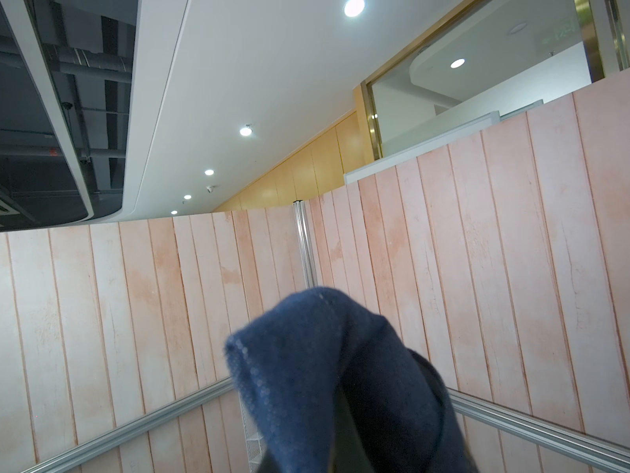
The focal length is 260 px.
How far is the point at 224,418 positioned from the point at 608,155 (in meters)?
1.029

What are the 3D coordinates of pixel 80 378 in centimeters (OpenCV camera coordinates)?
(-56.3, 31.9, 62.8)

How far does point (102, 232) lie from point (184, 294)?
0.846 feet

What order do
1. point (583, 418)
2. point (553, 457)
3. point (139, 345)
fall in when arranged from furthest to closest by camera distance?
point (139, 345), point (553, 457), point (583, 418)

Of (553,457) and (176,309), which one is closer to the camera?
(553,457)

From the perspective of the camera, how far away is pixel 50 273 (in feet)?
2.048

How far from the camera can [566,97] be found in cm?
46.0

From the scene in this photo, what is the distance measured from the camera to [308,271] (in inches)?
39.65

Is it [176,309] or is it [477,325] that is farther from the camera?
[176,309]

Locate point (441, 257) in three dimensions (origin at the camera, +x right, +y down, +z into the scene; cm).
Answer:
(31.5, 5.0, 66.7)

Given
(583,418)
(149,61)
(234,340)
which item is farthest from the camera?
(149,61)

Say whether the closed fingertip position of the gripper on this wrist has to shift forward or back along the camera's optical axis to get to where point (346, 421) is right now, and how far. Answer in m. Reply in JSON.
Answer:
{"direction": "back", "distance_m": 0.026}

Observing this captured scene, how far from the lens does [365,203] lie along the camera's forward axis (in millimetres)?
841

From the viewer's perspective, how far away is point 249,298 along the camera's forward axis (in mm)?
879

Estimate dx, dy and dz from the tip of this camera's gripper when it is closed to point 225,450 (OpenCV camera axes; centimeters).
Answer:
(-26.2, 53.1, 67.5)

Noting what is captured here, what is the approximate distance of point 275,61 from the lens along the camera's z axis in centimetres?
194.0

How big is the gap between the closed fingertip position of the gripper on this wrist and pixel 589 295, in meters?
0.605

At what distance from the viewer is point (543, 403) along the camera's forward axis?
537 mm

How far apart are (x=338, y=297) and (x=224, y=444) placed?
91.9 centimetres

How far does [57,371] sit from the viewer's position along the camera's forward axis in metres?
0.608

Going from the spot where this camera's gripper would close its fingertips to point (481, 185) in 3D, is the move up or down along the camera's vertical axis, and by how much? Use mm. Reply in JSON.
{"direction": "up", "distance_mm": 154}

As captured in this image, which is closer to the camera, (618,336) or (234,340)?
(234,340)

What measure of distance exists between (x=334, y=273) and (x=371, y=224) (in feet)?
0.780

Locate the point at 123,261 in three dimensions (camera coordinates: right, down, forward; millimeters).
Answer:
(-518, 64, 707)

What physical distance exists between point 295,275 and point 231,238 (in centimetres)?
26.4

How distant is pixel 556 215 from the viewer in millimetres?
486

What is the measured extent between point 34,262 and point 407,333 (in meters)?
0.964
